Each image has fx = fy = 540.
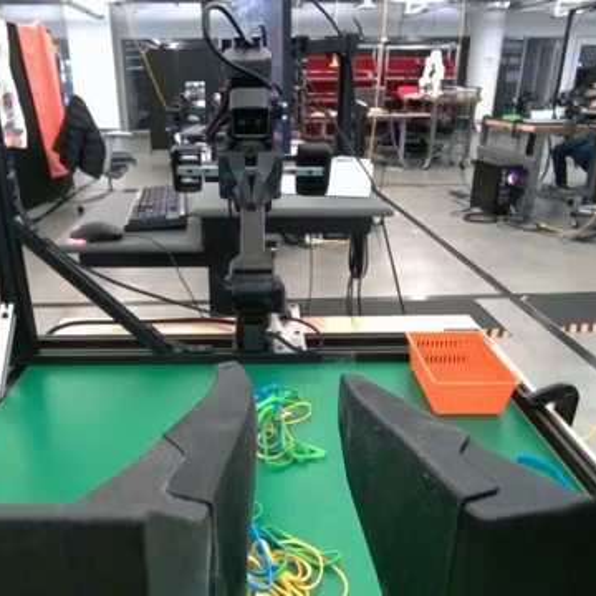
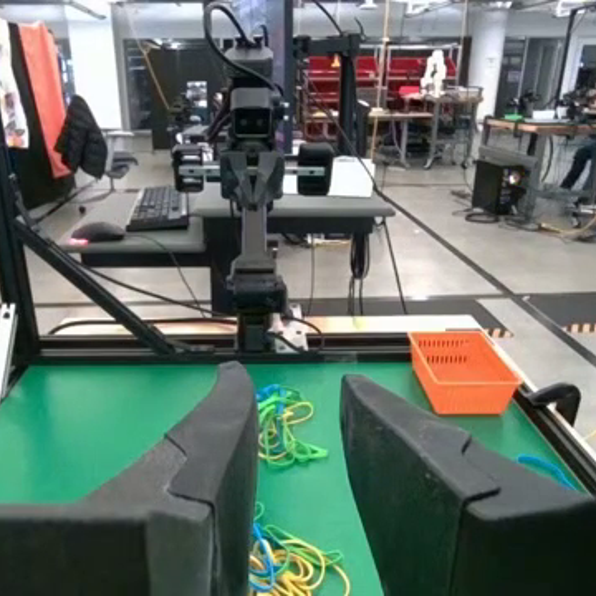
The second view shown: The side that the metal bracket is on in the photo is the left.
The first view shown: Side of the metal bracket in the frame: left.
